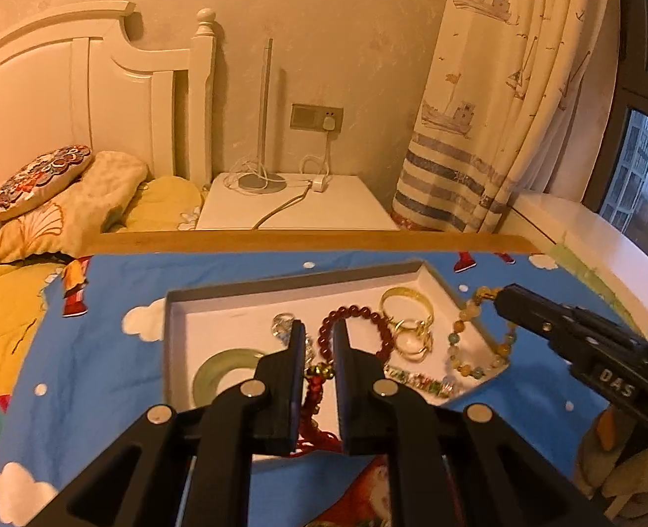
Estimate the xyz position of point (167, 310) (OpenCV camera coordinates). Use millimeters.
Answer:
(-140, 43, 246)

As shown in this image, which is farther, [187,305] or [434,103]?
[434,103]

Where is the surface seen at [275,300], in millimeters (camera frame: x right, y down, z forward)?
(-50, 38, 308)

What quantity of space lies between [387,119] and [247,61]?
52.8 cm

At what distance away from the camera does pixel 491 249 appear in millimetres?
474

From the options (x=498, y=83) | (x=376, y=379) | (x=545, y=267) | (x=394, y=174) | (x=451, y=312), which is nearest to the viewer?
(x=376, y=379)

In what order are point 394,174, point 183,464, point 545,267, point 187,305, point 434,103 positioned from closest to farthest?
point 183,464
point 187,305
point 545,267
point 434,103
point 394,174

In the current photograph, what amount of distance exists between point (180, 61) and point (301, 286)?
0.835 m

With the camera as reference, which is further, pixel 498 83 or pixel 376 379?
pixel 498 83

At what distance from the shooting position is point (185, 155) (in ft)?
2.960

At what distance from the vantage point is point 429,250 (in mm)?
441

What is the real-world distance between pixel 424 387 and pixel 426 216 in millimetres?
667

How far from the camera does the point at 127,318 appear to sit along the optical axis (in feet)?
0.848

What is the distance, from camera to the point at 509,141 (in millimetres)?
535

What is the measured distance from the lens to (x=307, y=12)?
28.34 inches

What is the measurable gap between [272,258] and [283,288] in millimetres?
67

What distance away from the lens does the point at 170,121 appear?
0.804 m

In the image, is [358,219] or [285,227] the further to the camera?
[358,219]

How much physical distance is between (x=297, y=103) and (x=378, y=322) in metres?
0.858

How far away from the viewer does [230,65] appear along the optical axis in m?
0.784

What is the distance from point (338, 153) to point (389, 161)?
0.204m

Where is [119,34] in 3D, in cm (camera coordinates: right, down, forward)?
(-63.2, -70.3, 57.7)

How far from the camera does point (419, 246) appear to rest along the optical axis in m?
0.446
